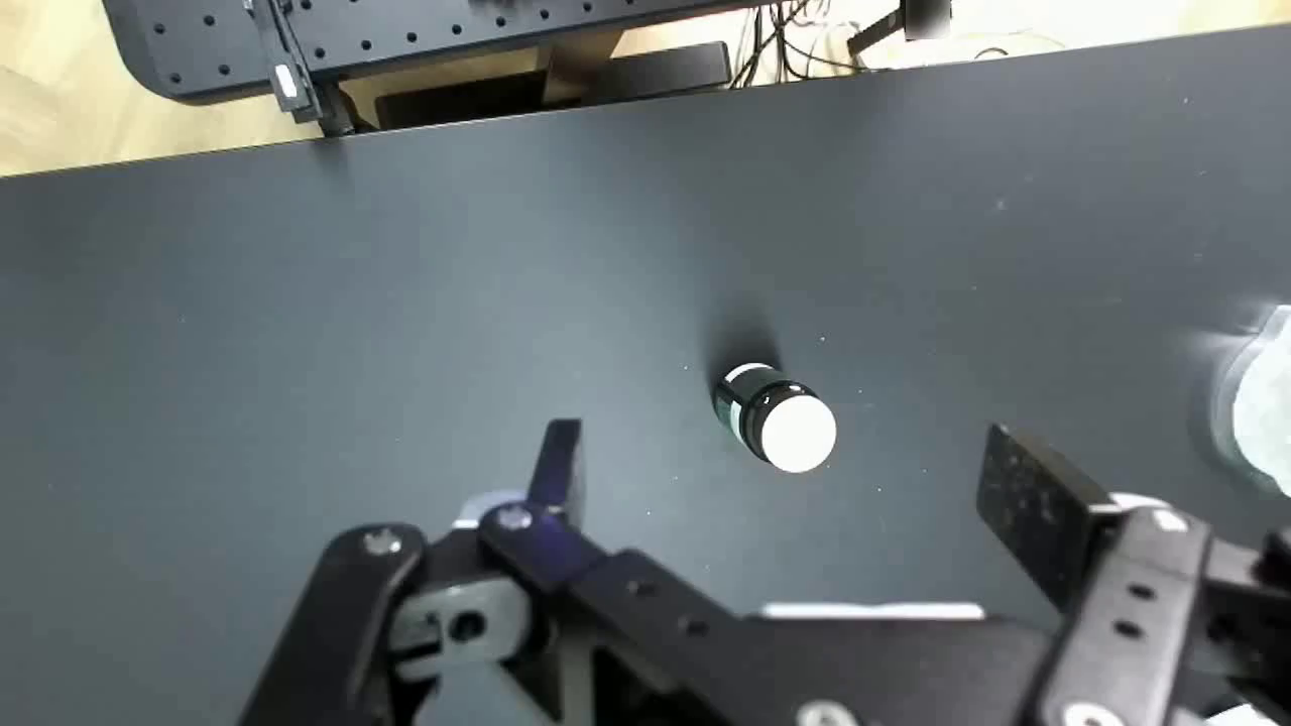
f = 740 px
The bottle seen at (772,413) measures 6.0 centimetres across.
